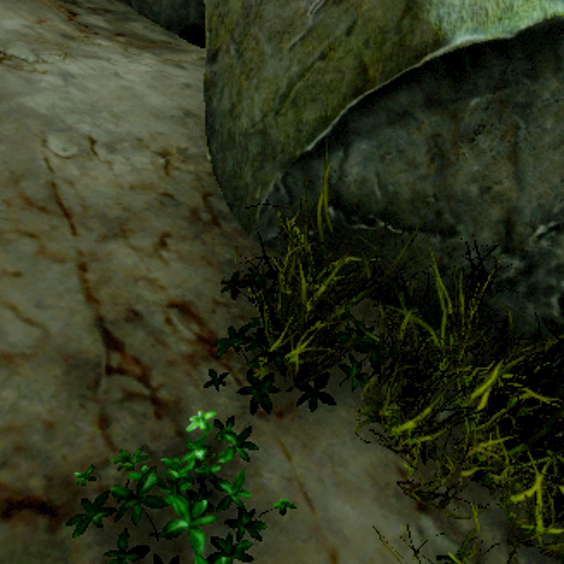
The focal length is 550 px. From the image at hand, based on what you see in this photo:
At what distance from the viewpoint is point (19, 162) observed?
240 centimetres

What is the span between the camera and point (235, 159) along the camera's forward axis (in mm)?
2544

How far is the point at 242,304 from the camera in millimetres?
2171

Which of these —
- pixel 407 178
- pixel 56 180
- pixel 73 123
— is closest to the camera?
pixel 407 178

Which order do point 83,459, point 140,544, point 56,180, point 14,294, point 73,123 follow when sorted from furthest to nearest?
point 73,123 → point 56,180 → point 14,294 → point 83,459 → point 140,544

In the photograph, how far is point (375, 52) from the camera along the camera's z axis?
6.84 feet

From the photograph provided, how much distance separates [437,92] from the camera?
6.66 feet

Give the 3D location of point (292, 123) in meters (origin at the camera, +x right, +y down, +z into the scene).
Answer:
(0.05, -0.66, 2.31)

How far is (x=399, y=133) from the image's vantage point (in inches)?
85.3

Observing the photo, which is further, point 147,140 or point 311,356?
point 147,140

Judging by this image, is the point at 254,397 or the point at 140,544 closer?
the point at 140,544

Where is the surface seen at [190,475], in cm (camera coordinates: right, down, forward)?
(-25, 54, 157)

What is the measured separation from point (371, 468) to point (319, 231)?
968mm

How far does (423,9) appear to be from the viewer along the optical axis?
6.45 ft

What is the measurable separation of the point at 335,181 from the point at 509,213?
28.2 inches

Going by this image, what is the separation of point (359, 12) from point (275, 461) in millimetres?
1716

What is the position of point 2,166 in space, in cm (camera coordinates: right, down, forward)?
(-112, -47, 235)

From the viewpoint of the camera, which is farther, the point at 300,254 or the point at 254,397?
the point at 300,254

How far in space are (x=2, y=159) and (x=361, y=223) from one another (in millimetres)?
1499

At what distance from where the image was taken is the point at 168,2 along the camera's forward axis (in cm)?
435

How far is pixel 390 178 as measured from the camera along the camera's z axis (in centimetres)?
224

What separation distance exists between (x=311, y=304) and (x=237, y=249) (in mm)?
613

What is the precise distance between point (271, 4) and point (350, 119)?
0.70 m
